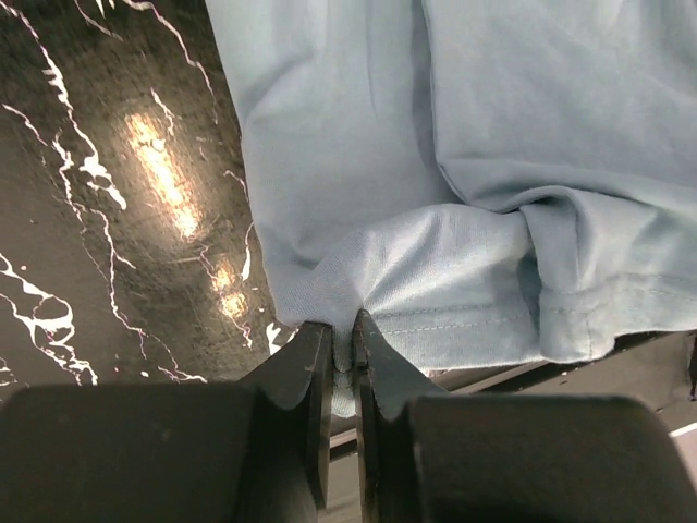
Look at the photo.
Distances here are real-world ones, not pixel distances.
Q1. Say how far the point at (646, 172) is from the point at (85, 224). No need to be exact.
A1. approximately 27 centimetres

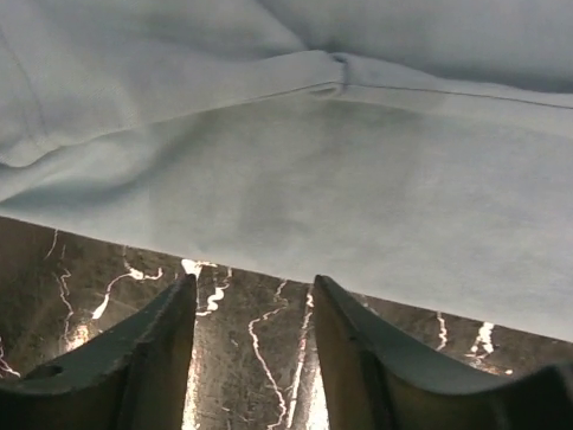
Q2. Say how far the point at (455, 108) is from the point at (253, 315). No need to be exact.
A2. approximately 12 centimetres

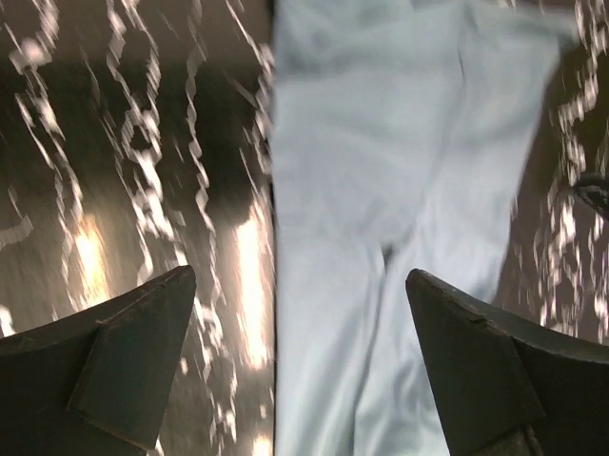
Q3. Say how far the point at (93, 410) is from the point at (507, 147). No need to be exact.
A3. approximately 41 centimetres

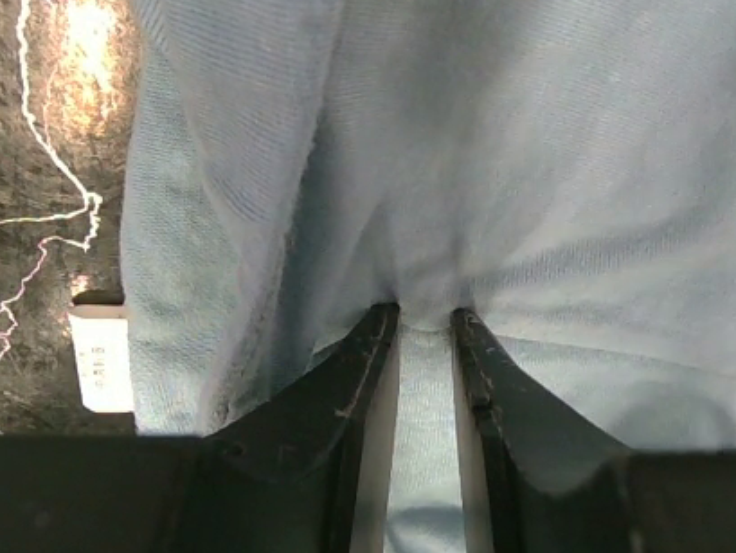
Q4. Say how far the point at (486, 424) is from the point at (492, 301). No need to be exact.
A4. approximately 6 centimetres

